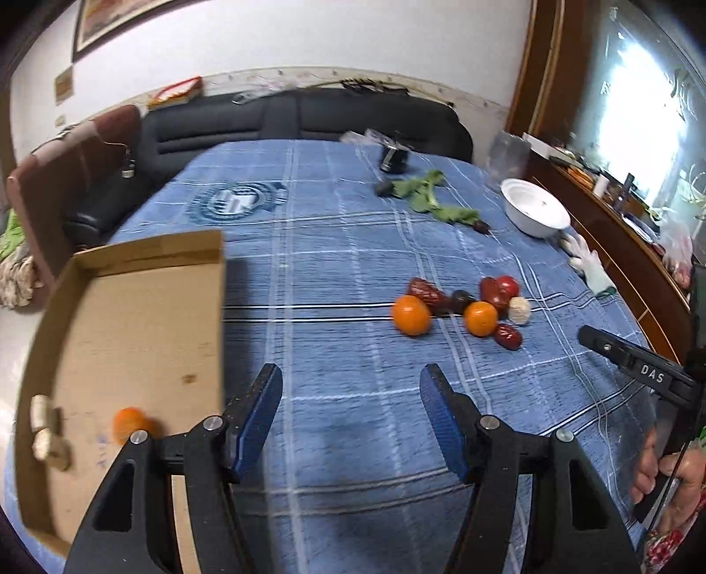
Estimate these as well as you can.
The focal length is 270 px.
**Please give distance of the spot at pixel (560, 359) from the spot at pixel (446, 275). Report lengths in centimetres. No need to be exact. Format: JSON**
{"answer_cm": 16}

**Please give distance of the spot at pixel (428, 401) from the spot at pixel (263, 114). Report lengths in centimetres. No need to be exact. Format: JSON**
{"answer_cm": 137}

**Please give distance of the spot at pixel (441, 506) from the spot at pixel (490, 175). Report lengths in centimetres. No need to be exact. Format: JSON**
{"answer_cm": 60}

**Work out how far the spot at pixel (263, 114) is from the camera's viewpoint. Report lengths in centimetres. No need to be exact. Format: JSON**
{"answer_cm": 102}

